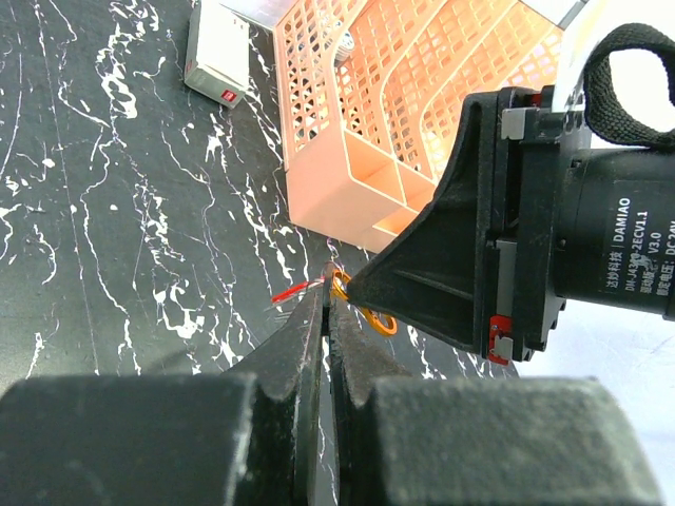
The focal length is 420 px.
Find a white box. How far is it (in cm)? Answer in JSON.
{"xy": [216, 60], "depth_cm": 39.6}
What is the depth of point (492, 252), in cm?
14.1
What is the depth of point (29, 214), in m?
0.257
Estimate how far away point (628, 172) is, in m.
0.127
